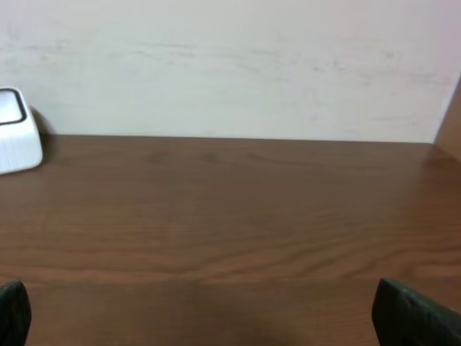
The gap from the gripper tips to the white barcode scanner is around 0.444 metres.
